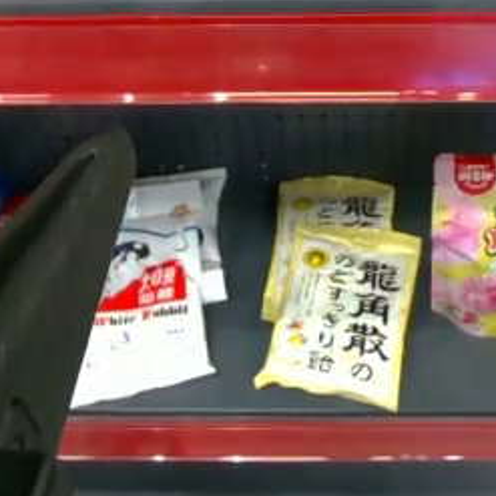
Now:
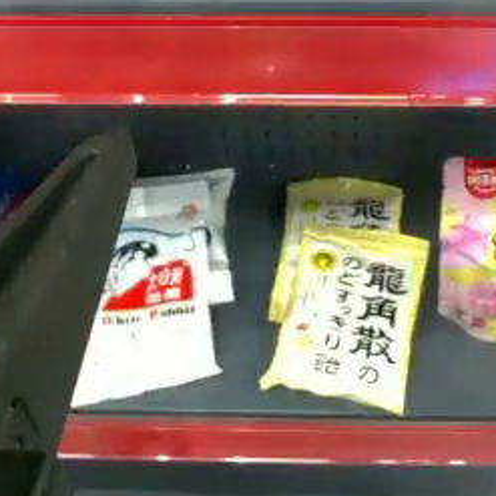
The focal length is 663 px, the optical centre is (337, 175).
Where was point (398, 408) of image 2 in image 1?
[392, 405]
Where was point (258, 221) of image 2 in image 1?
[249, 221]
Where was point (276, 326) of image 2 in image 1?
[269, 325]
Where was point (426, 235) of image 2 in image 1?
[418, 232]
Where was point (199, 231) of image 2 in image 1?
[191, 231]
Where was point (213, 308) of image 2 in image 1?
[206, 307]
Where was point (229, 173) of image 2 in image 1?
[221, 173]
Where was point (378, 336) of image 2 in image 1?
[371, 333]
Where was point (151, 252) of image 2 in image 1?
[143, 252]
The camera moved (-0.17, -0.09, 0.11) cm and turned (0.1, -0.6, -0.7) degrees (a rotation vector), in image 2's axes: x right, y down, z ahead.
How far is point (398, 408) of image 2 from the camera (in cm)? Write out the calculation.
In image 1: (392, 405)
Lens distortion: small
Without the rotation = (392, 405) rotated by (-0.1, 0.6, 0.7) degrees = (396, 407)
Disparity in x = 396 − 398 = -2 px, too small to triangulate
Estimated depth ≈ 59.2 cm
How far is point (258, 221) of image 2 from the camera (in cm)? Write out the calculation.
In image 1: (249, 221)
Lens distortion: small
Without the rotation = (249, 221) rotated by (-0.1, 0.6, 0.7) degrees = (255, 221)
Disparity in x = 255 − 258 = -3 px, too small to triangulate
Estimated depth ≈ 75.2 cm
